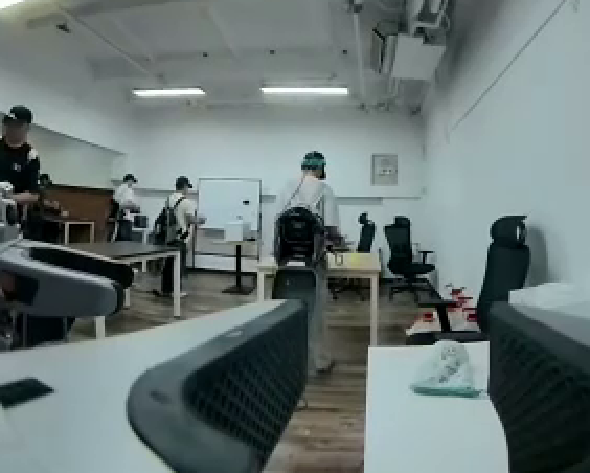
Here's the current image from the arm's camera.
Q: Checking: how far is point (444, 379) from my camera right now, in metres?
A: 0.73m
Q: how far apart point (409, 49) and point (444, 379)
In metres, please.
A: 3.14m
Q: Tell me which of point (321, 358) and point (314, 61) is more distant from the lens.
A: point (314, 61)
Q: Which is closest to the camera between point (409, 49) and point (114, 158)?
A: point (409, 49)
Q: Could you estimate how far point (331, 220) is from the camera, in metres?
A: 2.39m
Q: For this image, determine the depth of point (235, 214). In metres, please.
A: 6.00m
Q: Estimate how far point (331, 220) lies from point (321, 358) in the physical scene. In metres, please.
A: 1.08m
